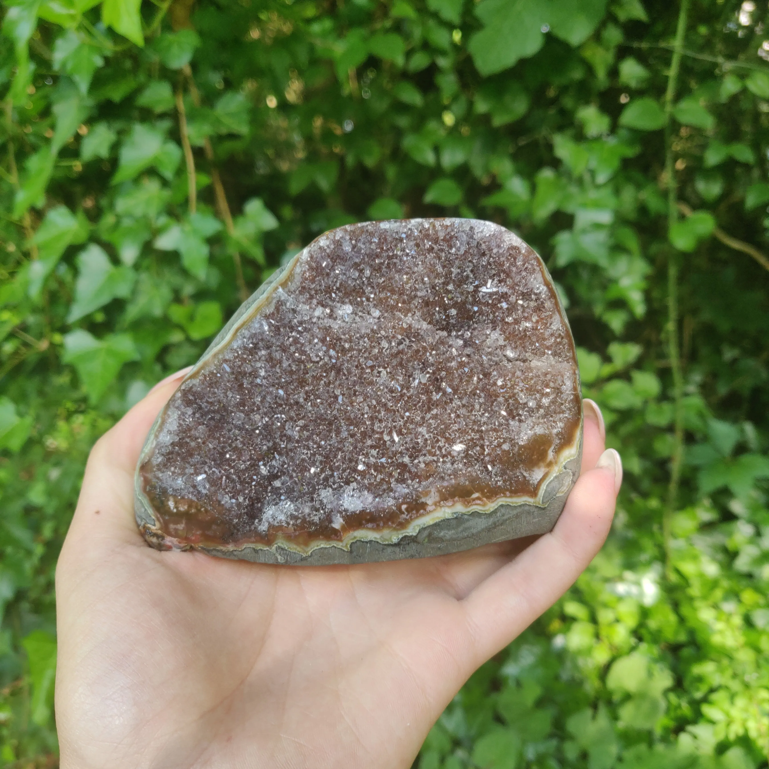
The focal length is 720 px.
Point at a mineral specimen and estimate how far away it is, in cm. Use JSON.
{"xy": [375, 404], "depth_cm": 18.6}
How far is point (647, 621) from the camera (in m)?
0.249
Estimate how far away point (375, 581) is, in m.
0.197
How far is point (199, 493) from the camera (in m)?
0.183
